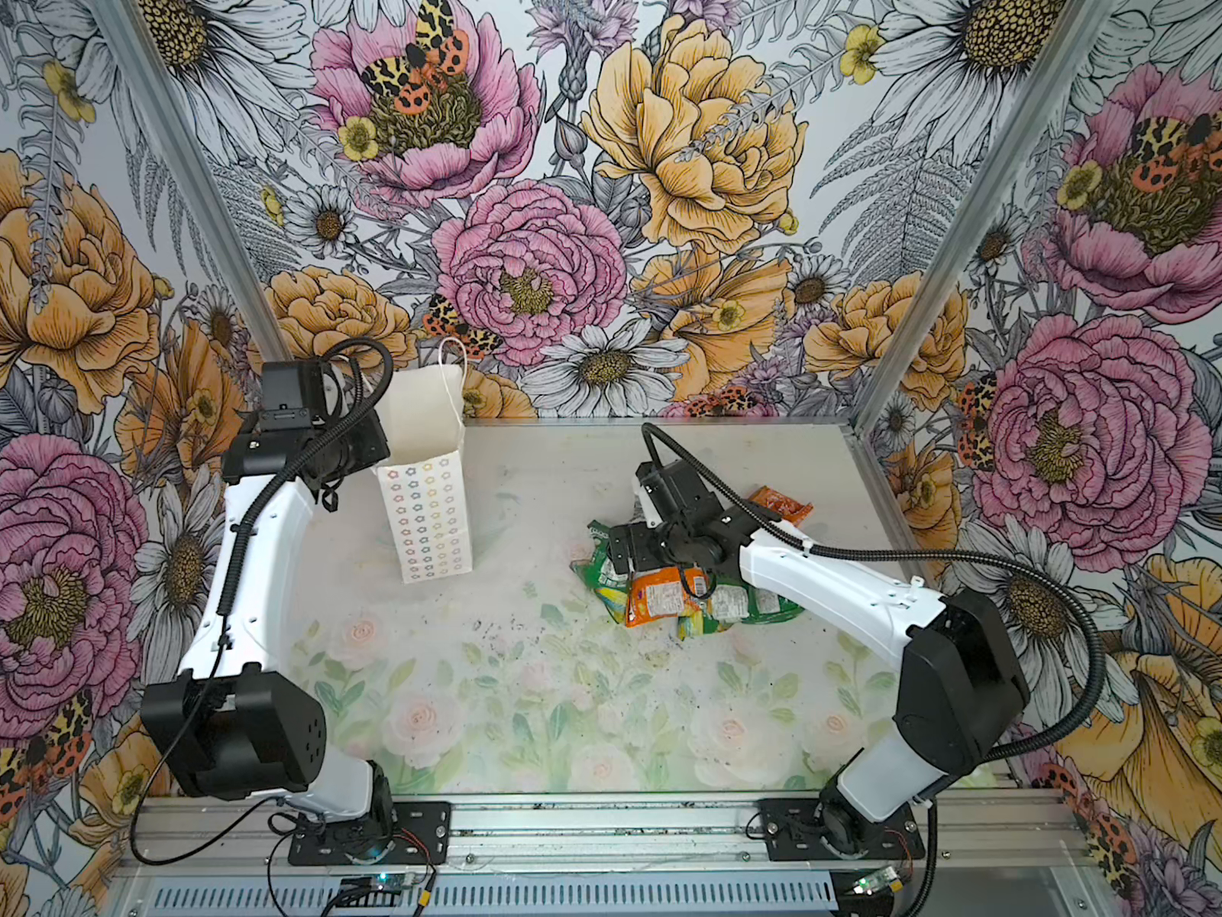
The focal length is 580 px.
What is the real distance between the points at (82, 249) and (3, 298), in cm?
12.9
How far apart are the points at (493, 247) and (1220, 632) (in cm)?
103.9
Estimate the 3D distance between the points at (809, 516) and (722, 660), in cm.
29.6
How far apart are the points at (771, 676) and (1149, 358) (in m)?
0.610
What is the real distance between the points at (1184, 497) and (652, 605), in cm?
63.5
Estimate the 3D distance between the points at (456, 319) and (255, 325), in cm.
35.8
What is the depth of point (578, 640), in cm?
92.8
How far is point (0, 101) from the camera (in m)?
0.582
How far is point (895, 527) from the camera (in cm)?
110.5
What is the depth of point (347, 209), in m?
0.927
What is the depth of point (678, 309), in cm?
107.1
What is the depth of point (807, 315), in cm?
108.6
